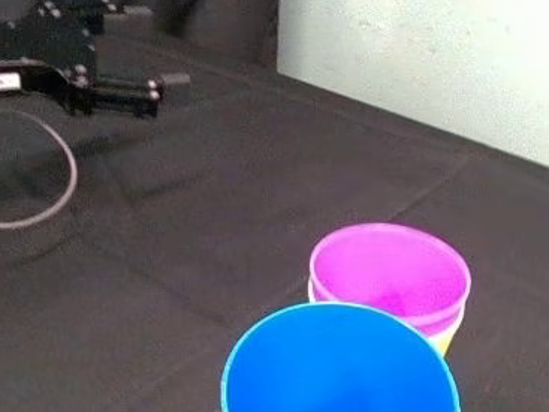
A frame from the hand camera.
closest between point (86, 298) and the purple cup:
purple cup
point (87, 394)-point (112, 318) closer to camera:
point (87, 394)
